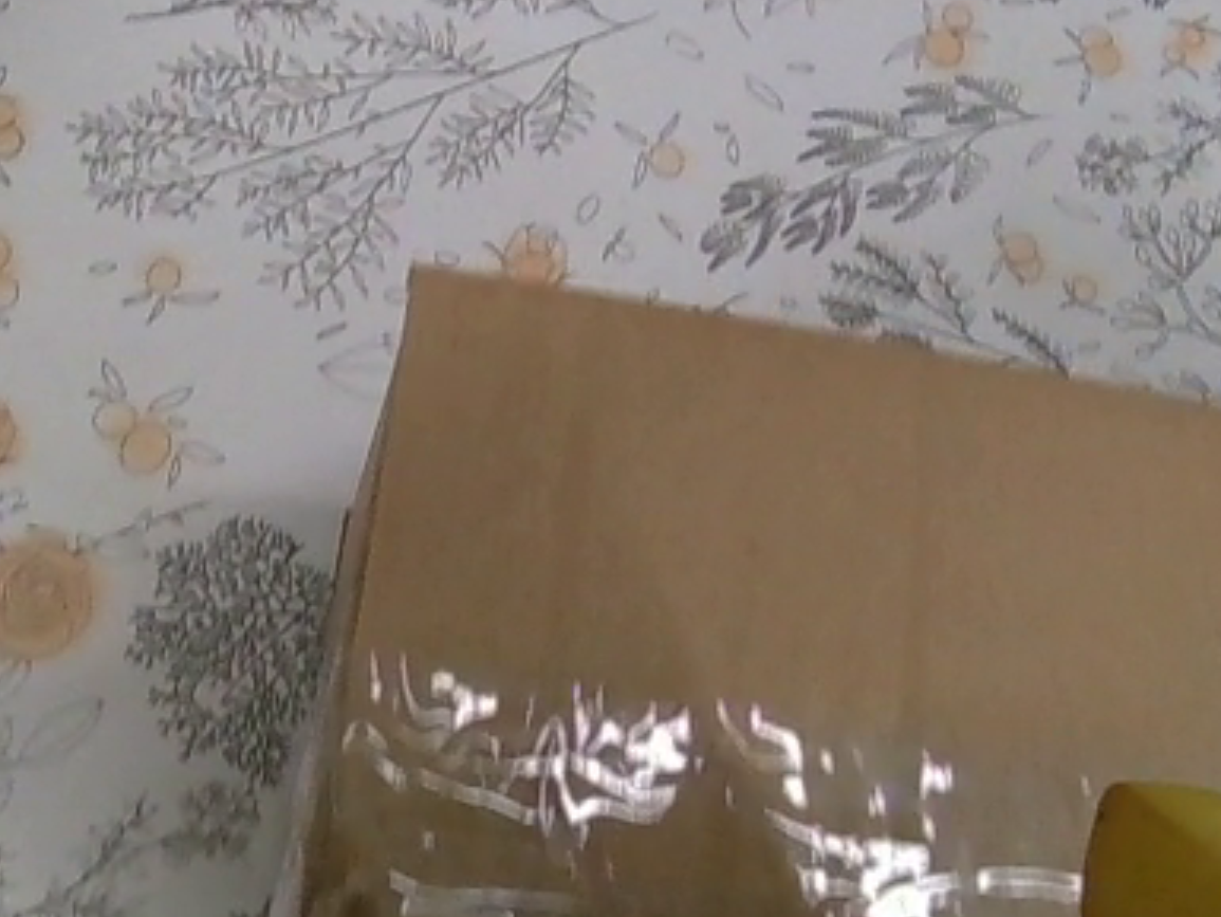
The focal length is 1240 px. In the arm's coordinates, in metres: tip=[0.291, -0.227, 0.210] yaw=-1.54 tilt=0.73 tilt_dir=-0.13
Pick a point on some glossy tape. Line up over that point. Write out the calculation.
Glossy tape: at (673, 807)
Where the gripper would land: (409, 832)
Error right in the picture ≈ 0.027 m
Error up in the picture ≈ 0.002 m
Picture right, in the arm's axes = (cos(yaw), sin(yaw)) = (cos(-1.54), sin(-1.54)) = (0.031, -1.000)
Picture up, in the arm's axes = (-sin(yaw), cos(yaw)) = (1.000, 0.031)
Move = error right × picture right + error up × picture up = 0.027 × (0.031, -1.000) + 0.002 × (1.000, 0.031) = (0.003, -0.027) m
Target = tip + move = (0.291, -0.227) + (0.003, -0.027) = (0.294, -0.254) m
Distance to move = √(0.003² + (-0.027)²) = 0.027 m
Lined up already (within 0.02 m)? 0.027 ≥ 0.02, so no
